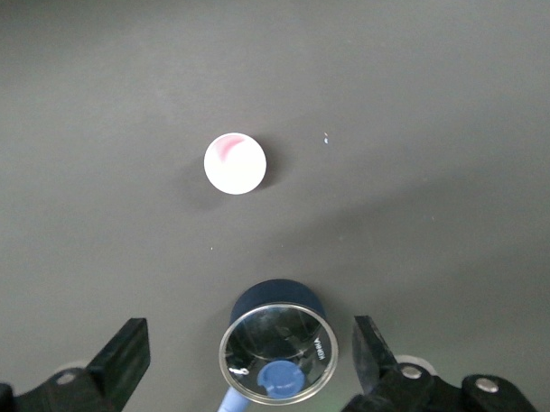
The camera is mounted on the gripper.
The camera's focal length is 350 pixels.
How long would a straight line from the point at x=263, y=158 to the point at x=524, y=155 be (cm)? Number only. 40.3
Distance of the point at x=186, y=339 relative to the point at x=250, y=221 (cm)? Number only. 23.6
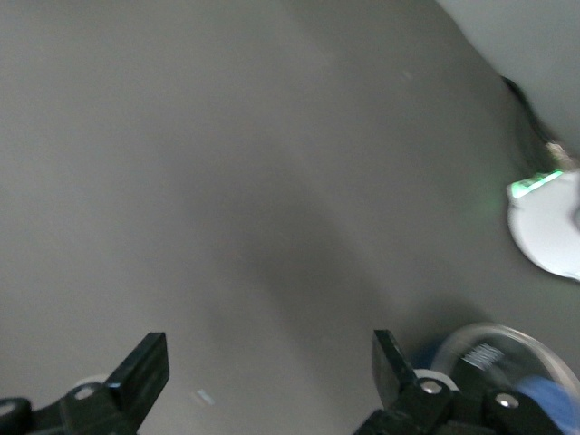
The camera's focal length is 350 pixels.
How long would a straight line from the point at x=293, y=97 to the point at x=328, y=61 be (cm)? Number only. 11.5
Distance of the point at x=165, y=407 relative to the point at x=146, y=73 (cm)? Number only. 46.5
